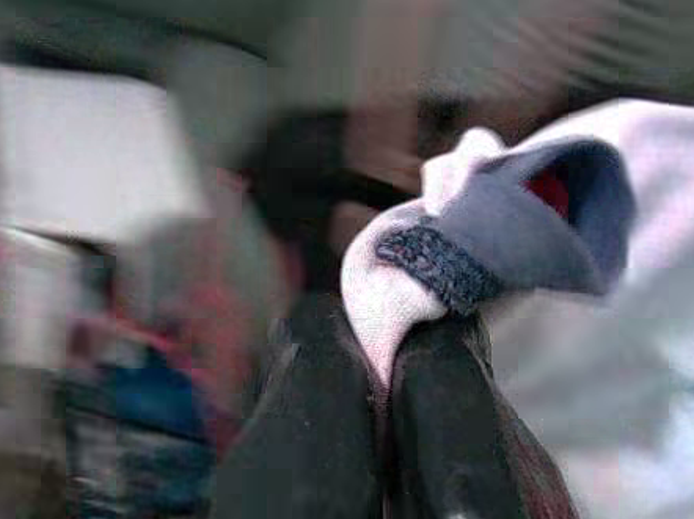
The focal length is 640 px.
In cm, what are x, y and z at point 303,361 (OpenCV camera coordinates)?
(-0.5, 1.1, 6.6)

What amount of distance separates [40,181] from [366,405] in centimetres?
91.1

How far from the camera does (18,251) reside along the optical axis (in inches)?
35.56

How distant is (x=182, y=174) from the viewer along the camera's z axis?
927mm

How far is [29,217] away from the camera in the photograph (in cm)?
84.8

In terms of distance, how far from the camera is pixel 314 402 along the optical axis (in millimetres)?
64

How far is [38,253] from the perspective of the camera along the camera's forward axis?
2.994ft

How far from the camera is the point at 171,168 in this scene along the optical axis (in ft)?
3.083

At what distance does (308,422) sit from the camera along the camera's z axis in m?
0.063

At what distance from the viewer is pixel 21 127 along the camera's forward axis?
894 millimetres

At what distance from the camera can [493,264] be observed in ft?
0.240

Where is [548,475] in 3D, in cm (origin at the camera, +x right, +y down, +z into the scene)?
(1.9, 2.1, 6.1)

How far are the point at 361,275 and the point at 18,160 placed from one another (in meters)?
0.922

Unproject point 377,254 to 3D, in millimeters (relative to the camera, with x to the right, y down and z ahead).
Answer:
(4, -1, 83)
